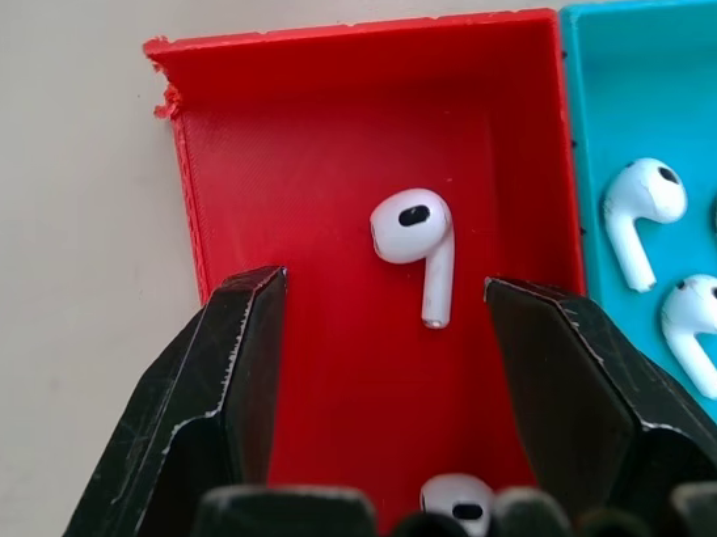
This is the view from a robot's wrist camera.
Judging from the image, how far is the point at (290,37) from the red tray @ (358,113)?
1: 1.2in
2: 0.4in
3: 0.7in
4: 2.1in
1
Is the earbud @ (416,239) nearer than 2in to the camera or not?
1: Yes
2: No
2
Tell me the distance from the viewpoint to the point at (290,37).
1: 6.5in
2: 3.2in
2
How far away does the red tray @ (358,113) sit from the point where this was shot?
1: 1.7in
2: 1.0in
3: 2.7in
4: 4.3in
4
How much distance separates the camera from the adjoining blue tray @ (666,100)?
1: 8.2in
2: 2.5in
3: 4.5in
3
what's the real distance the earbud @ (416,239) to the point at (623,75)
1: 2.4in
2: 4.2in
3: 1.4in
1
Depth reading at the point at (186,199)?
1: 4.2in
2: 2.2in
1
does the point at (142,170) exceed 2in in distance from the camera
1: No
2: Yes
2
